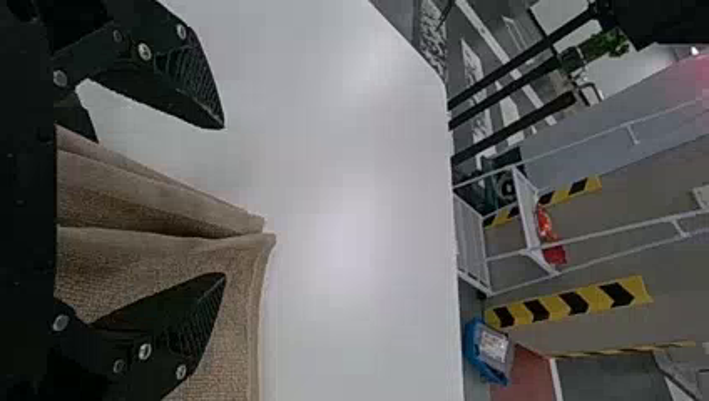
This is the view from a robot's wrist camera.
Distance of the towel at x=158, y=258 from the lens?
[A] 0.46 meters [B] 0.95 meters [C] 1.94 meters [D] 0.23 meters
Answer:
D
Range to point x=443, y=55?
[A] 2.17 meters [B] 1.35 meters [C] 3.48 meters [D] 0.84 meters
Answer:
C
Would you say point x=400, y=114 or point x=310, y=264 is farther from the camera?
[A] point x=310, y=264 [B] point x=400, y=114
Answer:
B
